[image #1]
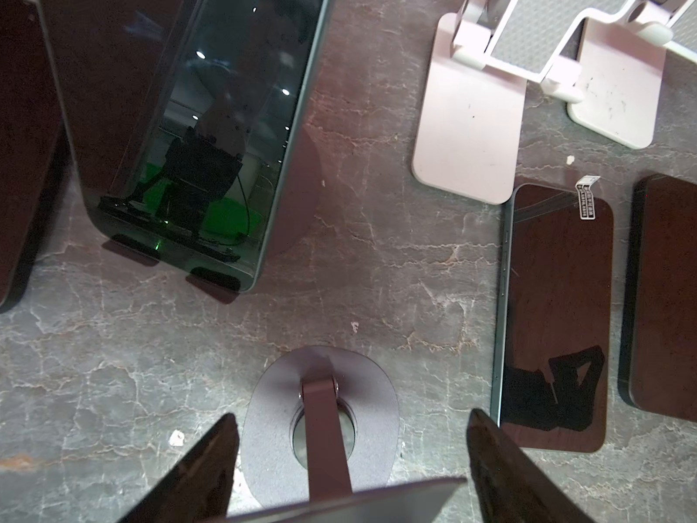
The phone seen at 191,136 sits 9.0 cm from the camera.
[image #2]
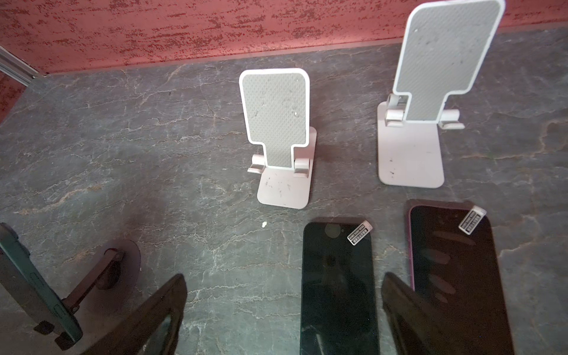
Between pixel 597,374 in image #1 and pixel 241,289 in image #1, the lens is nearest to pixel 241,289 in image #1.
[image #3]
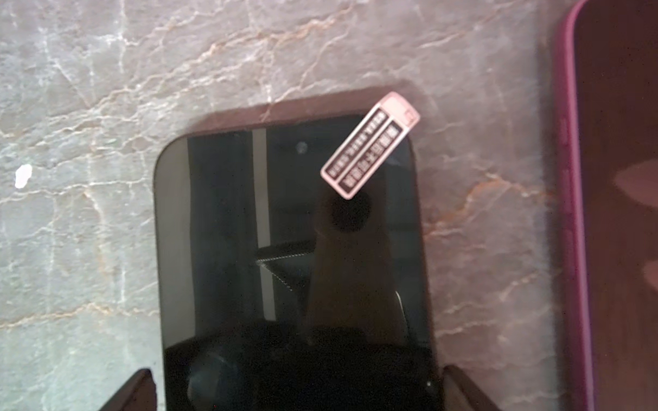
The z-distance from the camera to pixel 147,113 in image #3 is 10.8 cm.
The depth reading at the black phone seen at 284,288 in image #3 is 9.8 cm.
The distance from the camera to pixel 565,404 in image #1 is 17.3 cm.
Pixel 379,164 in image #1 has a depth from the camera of 18.0 cm.
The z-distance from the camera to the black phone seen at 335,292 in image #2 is 20.1 cm.
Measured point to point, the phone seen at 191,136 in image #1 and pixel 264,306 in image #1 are 9.3 cm apart.
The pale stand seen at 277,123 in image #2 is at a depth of 19.8 cm.
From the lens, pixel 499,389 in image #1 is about 17.0 cm away.
